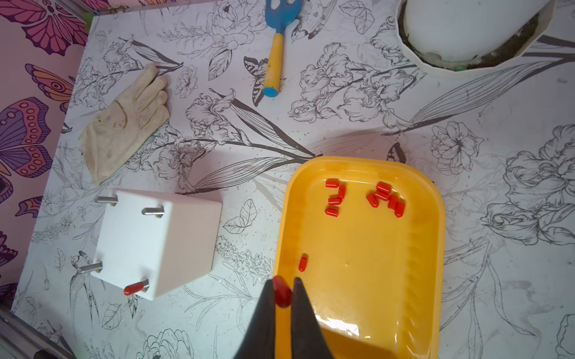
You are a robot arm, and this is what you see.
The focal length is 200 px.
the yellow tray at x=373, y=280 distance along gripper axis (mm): 117
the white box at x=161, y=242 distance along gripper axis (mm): 116
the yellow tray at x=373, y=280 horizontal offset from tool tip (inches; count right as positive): 4.6
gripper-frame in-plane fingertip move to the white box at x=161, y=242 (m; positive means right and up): [-0.142, -0.083]
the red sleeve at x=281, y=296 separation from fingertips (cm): 0.6
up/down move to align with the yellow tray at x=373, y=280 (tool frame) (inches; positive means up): -5.6
